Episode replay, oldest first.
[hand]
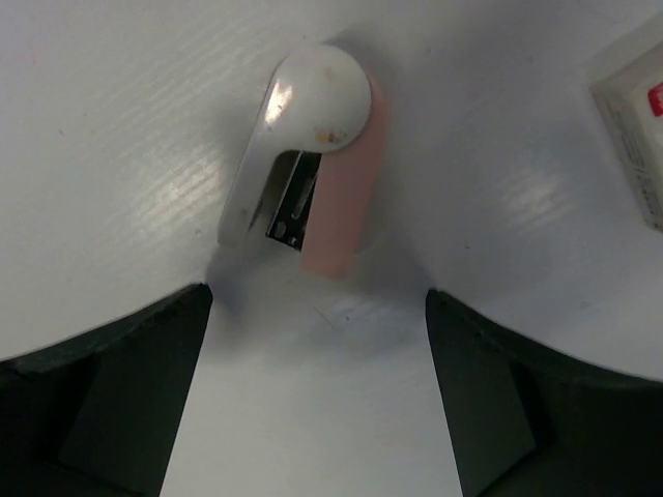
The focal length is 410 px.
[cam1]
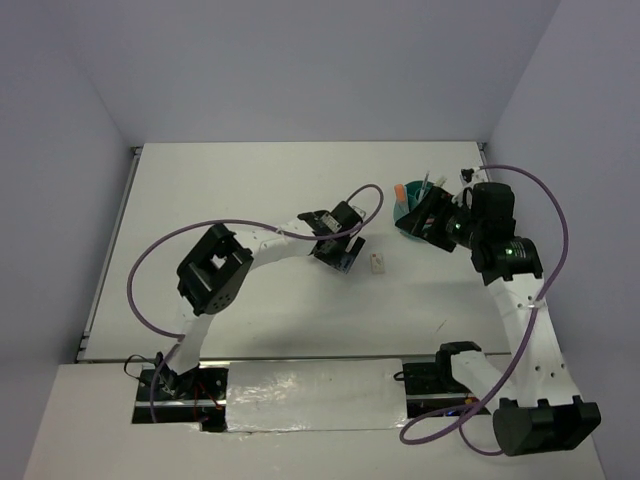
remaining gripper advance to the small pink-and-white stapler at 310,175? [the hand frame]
0.8 centimetres.
